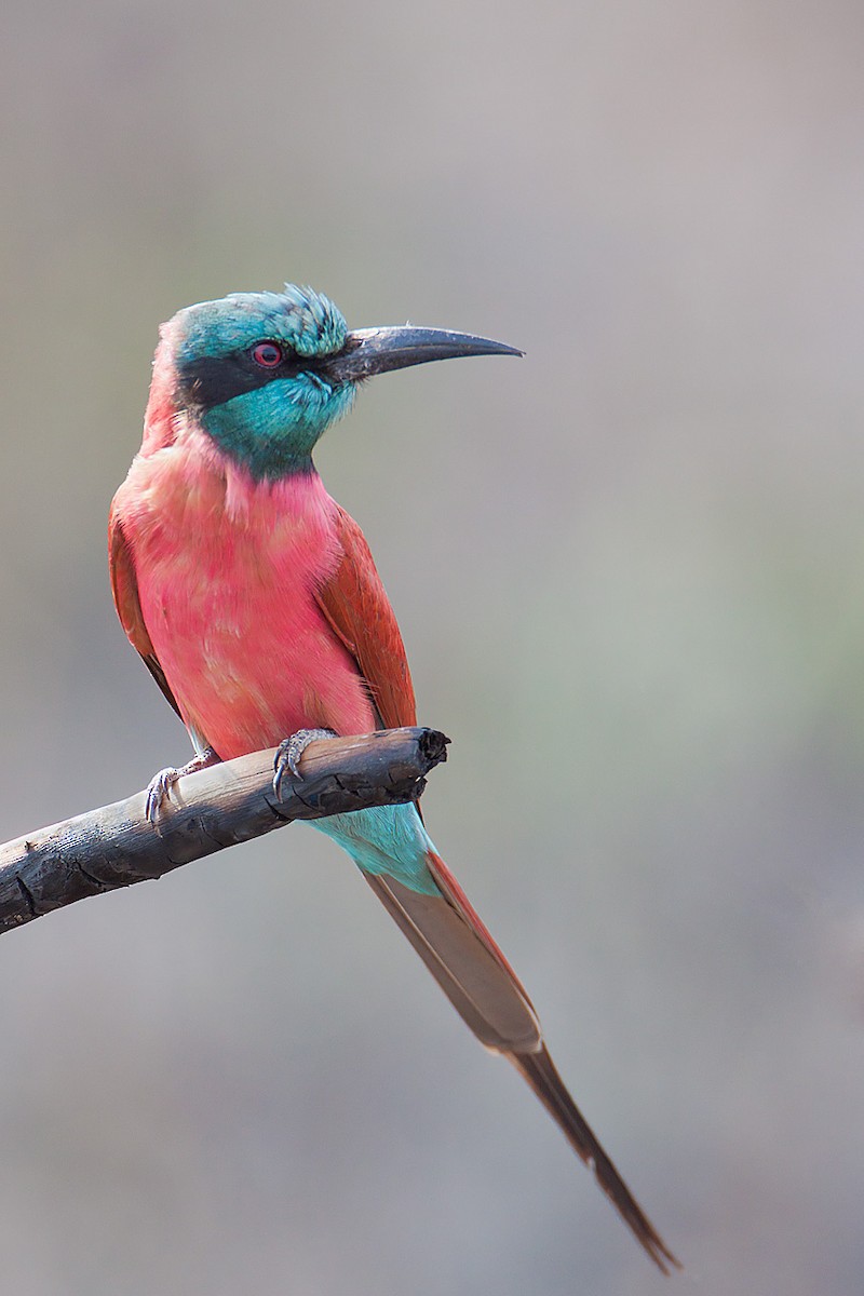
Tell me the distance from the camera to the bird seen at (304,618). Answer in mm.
468 mm.
